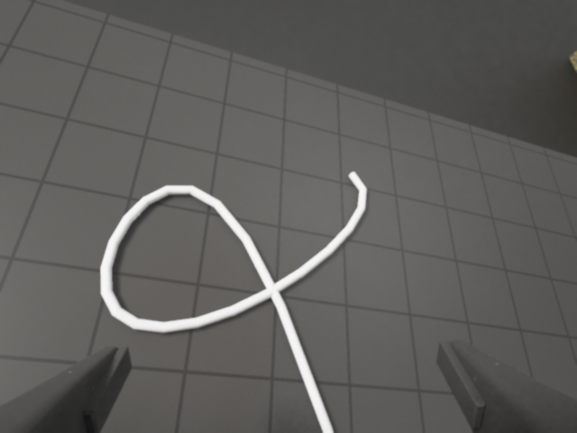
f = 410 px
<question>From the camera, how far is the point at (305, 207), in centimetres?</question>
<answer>21.9 centimetres</answer>
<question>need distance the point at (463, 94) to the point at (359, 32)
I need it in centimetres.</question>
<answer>49.3 centimetres</answer>
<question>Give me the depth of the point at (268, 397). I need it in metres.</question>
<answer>0.168 metres</answer>
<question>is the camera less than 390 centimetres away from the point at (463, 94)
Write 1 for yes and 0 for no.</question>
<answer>1</answer>
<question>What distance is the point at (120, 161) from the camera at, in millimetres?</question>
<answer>195 millimetres</answer>
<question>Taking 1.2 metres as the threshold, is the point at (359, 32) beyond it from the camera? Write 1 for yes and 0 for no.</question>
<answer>1</answer>
